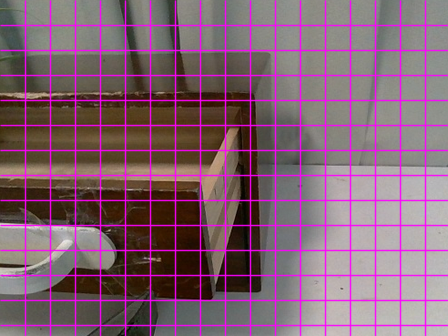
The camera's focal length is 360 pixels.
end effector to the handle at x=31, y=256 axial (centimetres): 9.5
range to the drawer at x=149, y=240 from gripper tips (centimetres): 12.6
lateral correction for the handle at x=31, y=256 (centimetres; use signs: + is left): 14.7
